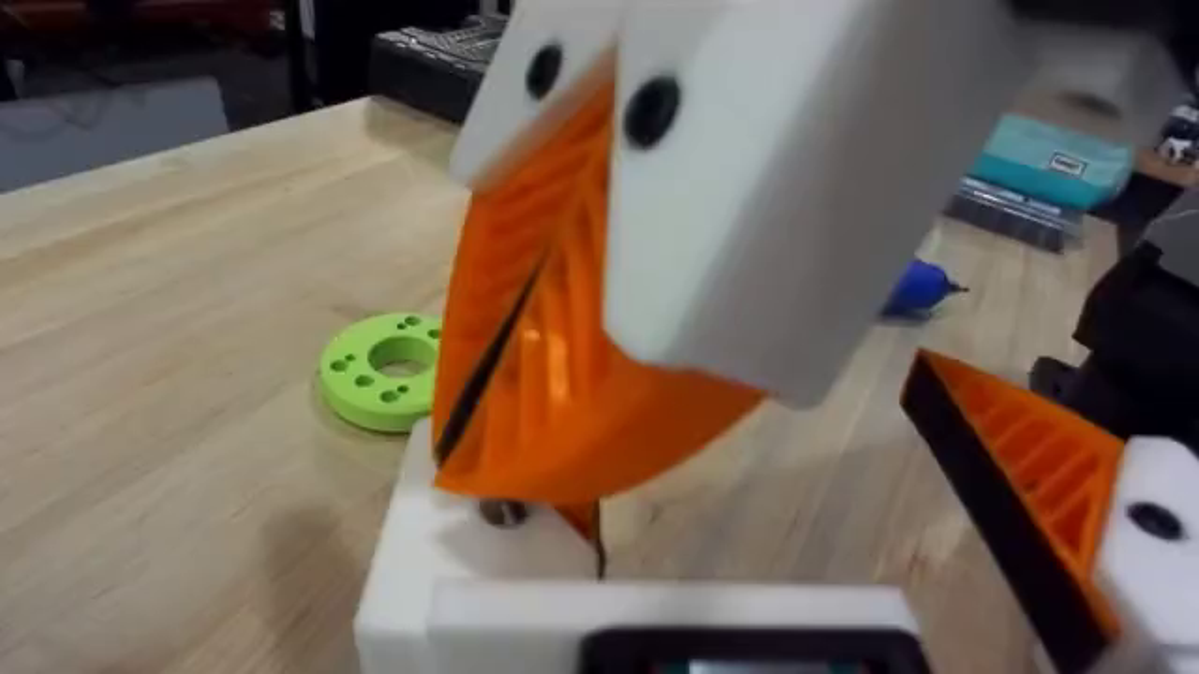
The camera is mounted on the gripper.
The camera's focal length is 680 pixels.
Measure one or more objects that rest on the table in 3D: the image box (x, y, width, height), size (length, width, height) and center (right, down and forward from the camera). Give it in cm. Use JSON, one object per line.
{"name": "green plastic ring", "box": [318, 313, 124, 119], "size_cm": [8.6, 6.2, 2.1], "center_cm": [-12.7, 2.2, 39.4]}

